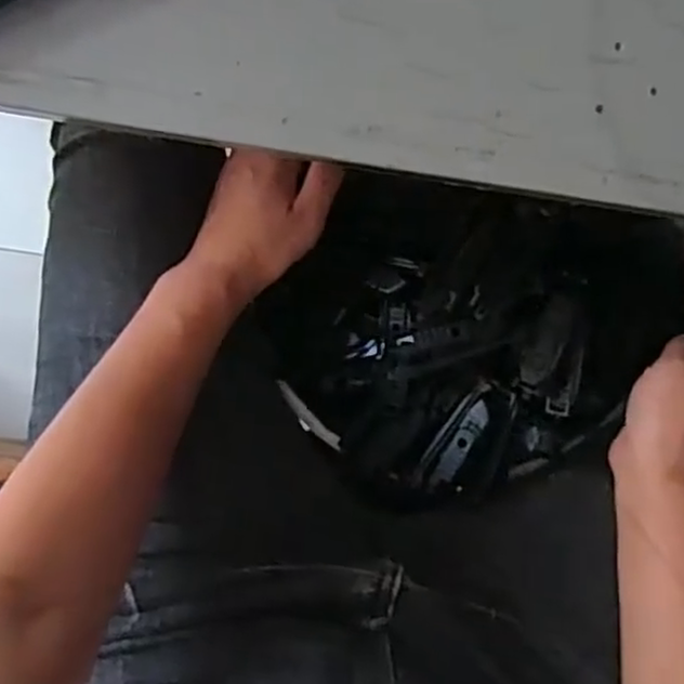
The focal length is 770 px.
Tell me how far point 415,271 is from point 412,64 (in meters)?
0.156

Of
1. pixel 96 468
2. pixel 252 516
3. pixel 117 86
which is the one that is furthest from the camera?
pixel 252 516

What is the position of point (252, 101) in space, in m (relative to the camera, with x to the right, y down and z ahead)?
(-0.037, -0.098, 0.303)

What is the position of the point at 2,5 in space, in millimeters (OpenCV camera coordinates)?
(-135, -133, 286)

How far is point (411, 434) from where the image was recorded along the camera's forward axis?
0.480m

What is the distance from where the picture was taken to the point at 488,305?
43.8cm

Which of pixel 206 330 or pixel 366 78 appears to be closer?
pixel 366 78

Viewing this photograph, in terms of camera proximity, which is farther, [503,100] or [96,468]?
[96,468]

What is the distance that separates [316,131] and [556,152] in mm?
98

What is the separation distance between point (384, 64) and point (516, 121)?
0.058m

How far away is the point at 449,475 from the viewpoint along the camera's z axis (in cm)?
47.6

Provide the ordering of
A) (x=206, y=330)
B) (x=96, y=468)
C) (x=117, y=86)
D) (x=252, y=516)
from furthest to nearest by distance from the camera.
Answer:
(x=252, y=516)
(x=206, y=330)
(x=96, y=468)
(x=117, y=86)

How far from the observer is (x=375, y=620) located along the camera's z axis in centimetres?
41.1

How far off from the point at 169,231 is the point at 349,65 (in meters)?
0.178

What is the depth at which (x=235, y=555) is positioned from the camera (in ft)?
1.603

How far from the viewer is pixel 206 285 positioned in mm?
402

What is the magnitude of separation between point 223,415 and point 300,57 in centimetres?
25.5

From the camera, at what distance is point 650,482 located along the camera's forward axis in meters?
0.415

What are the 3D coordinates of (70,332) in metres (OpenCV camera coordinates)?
(-0.159, -0.006, 0.442)

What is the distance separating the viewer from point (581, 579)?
1.498 feet

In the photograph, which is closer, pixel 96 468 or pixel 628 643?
pixel 96 468

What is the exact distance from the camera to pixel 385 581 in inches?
16.41

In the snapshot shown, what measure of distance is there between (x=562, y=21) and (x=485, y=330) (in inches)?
7.30
